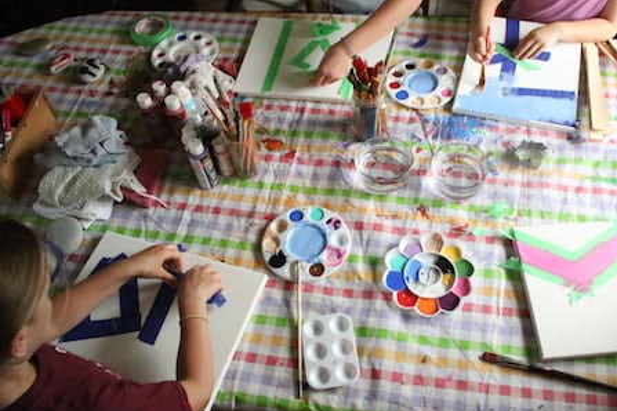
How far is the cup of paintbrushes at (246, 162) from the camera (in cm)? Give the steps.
Edge pixels: (239, 141), (239, 178)
Real span ≈ 7.2 cm
Apparent span = 178 - 141 = 37 px
Focal length ≈ 560 px
Depth = focal length · real span / apparent span = 560 · 7.2 / 37 = 109.0 cm
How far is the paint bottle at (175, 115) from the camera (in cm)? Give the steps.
Edge pixels: (170, 94), (180, 135)
Real span ≈ 8.5 cm
Apparent span = √((180 - 170)² + (135 - 94)²) = 42 px
Depth = focal length · real span / apparent span = 560 · 8.5 / 42 = 113.3 cm
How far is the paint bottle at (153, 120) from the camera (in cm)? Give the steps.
Edge pixels: (141, 91), (163, 143)
Real span ≈ 11.4 cm
Apparent span = √((163 - 141)² + (143 - 91)²) = 56 px
Depth = focal length · real span / apparent span = 560 · 11.4 / 56 = 114.0 cm
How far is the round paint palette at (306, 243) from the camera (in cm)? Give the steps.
Edge pixels: (260, 243), (351, 243)
Real span ≈ 17.0 cm
Apparent span = 351 - 260 = 91 px
Depth = focal length · real span / apparent span = 560 · 17.0 / 91 = 104.6 cm
